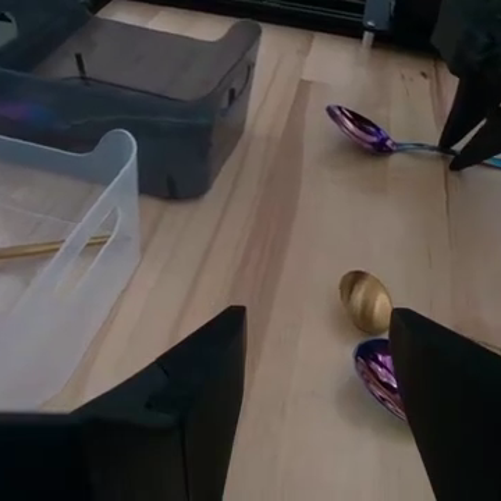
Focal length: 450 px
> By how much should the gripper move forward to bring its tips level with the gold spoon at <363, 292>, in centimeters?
Roughly 14.1 centimeters.
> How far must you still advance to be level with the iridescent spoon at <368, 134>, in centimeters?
Roughly 28.7 centimeters.
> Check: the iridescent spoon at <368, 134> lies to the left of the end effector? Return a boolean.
False
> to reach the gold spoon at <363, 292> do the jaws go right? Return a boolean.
True
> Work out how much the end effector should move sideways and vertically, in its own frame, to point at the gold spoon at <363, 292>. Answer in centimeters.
Right by 3.5 centimeters, down by 5.4 centimeters.
